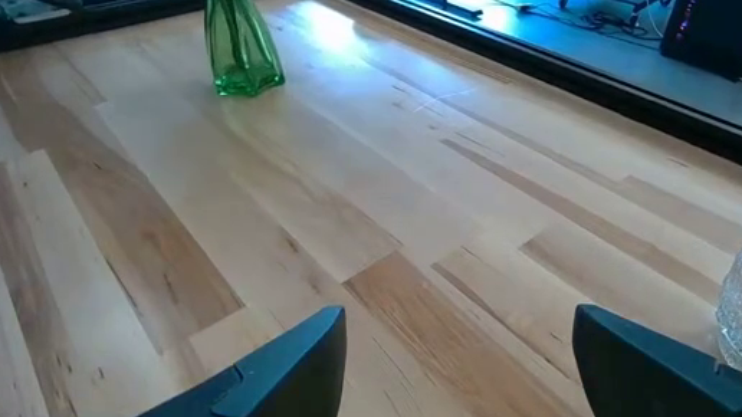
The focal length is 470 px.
gripper approach distance the green vase at column 246, row 65 (mm): 331
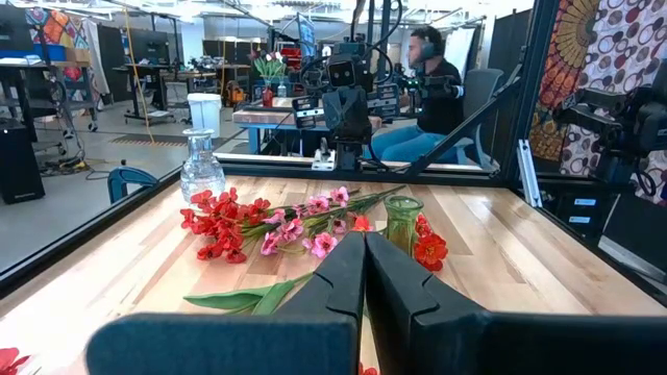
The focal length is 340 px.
gripper approach distance the green leaf at column 232, row 300 (mm): 188
